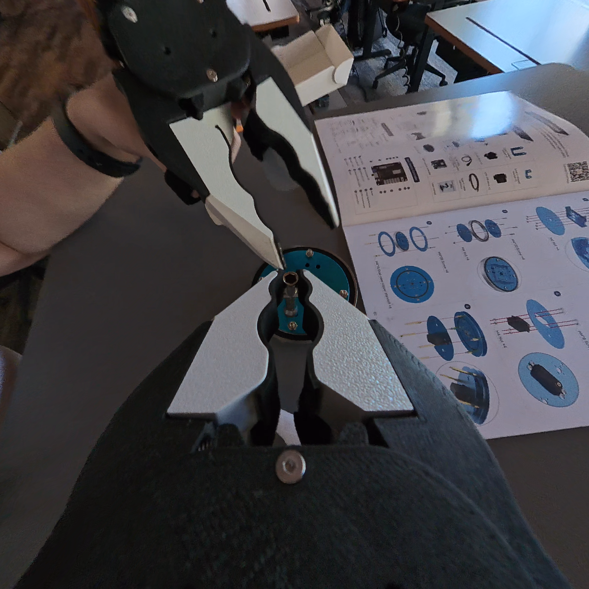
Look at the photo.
### Estimate the distance that separates point (x=32, y=509) and the disc at (x=328, y=274).
a. 178 millimetres
b. 112 millimetres
c. 283 millimetres
d. 451 millimetres
c.

### Guess how far the standoff at (x=289, y=280) is from the lens.
a. 60 millimetres
b. 142 millimetres
c. 93 millimetres
b.

### Please report the distance between the lens and the disc at (x=328, y=274).
a. 310 millimetres
b. 219 millimetres
c. 110 millimetres
d. 155 millimetres
b.

### How far off is point (x=522, y=282) from whoever took this picture?
a. 730 millimetres
b. 495 millimetres
c. 227 millimetres
d. 335 millimetres
c.

### Need to know the nearer one: point (x=12, y=352) or point (x=517, y=22).
a. point (x=12, y=352)
b. point (x=517, y=22)
a.

